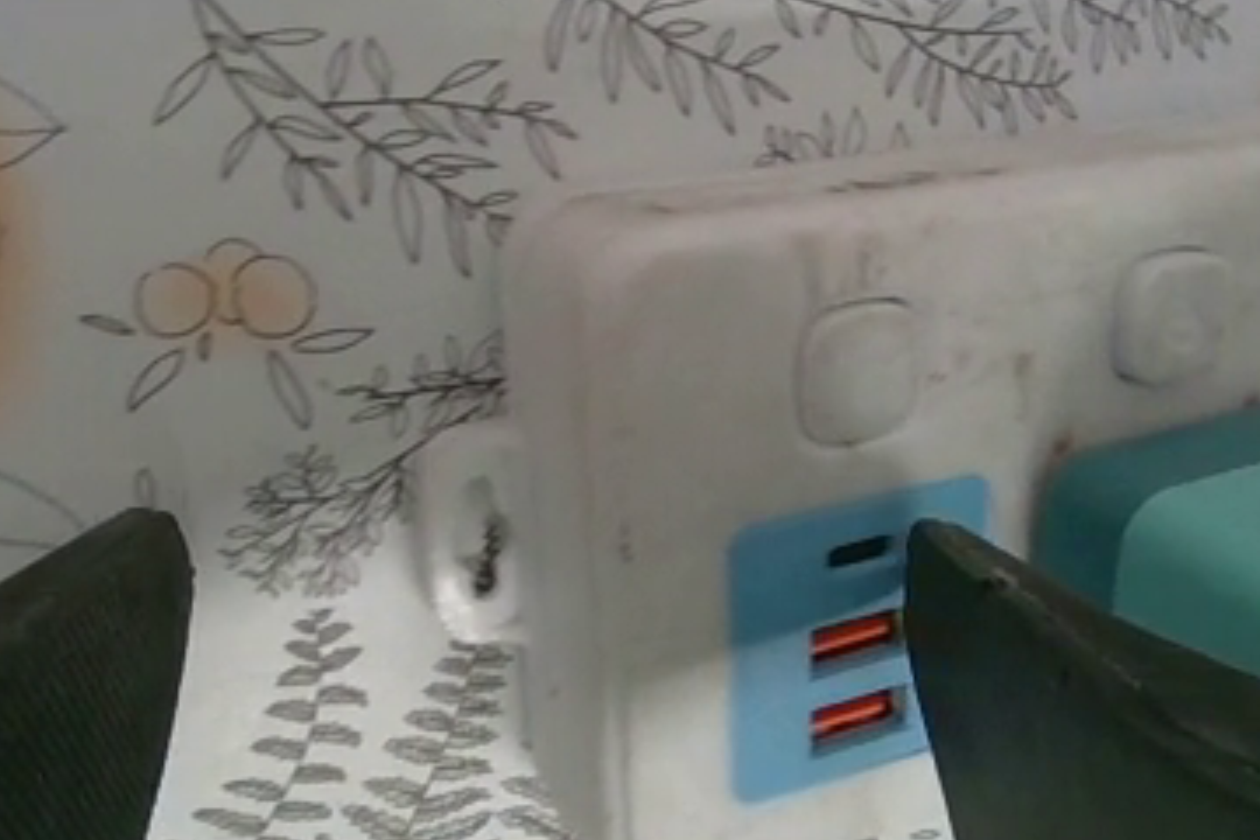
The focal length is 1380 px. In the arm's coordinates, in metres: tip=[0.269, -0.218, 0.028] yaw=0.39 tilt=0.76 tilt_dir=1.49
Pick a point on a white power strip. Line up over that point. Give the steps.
White power strip: at (778, 365)
Spot straight below the gripper: (540, 543)
Gap right in the image: about 0.021 m
Gap up in the image: about 0.020 m
Image right, in the arm's axes = (cos(yaw), sin(yaw)) = (cos(0.39), sin(0.39)) = (0.925, 0.380)
Image up, in the arm's axes = (-sin(yaw), cos(yaw)) = (-0.380, 0.925)
Move = gap right * image right + gap up * image up = 0.021 * (0.925, 0.380) + 0.020 * (-0.380, 0.925) = (0.012, 0.026) m
New position = tip + move = (0.269, -0.218) + (0.012, 0.026) = (0.281, -0.192) m
Length of the move = sqrt(0.012^2 + 0.026^2) = 0.029 m
Lined up already (within 0.02 m)? 0.029 >= 0.02, so no
